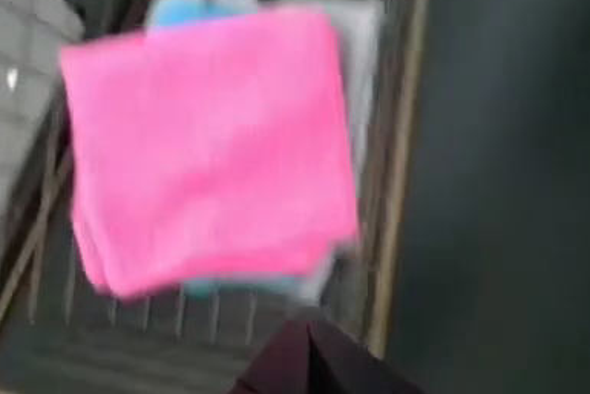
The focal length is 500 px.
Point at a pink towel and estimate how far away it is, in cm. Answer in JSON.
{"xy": [215, 193], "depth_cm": 27.4}
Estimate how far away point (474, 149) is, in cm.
30.0
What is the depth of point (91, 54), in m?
0.279
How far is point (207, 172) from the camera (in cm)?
27.3
